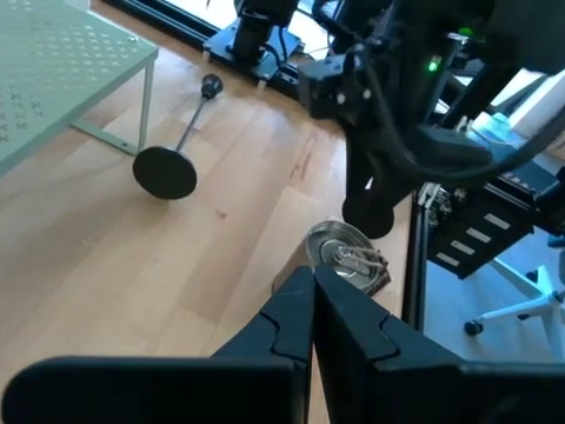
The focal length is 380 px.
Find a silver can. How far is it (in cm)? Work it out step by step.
Location: (334, 246)
Edges: (291, 255), (385, 259)
Apparent size = √((385 - 291)² + (259 - 255)²) = 94 px
Physical size ≈ 9.0 cm
Depth = focal length × physical size / apparent size = 380 × 9.0 / 94 = 36.4 cm
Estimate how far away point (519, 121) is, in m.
3.203
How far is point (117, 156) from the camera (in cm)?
45.2
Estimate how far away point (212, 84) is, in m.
0.566
